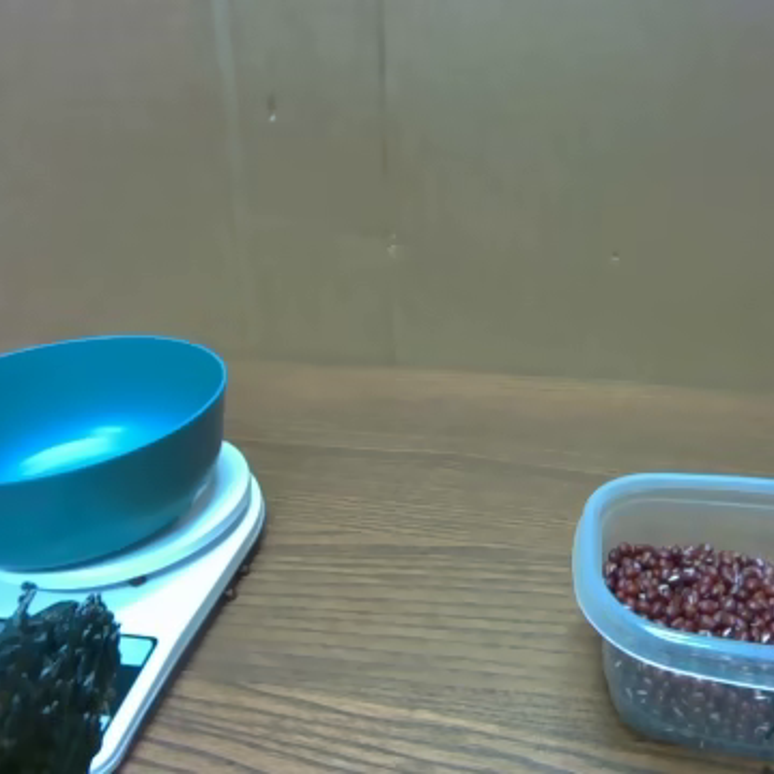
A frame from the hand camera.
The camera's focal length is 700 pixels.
1. How far is the white scale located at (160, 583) beyond where the jaws currently end, along the gripper axis (meters)?
0.201 m
2. how far ahead along the gripper direction is the blue bowl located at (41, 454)
Use meters.
0.285 m
3. can u tell if the white scale is left or right of gripper
left
4. In this picture, the blue bowl is left of the gripper or right?
left
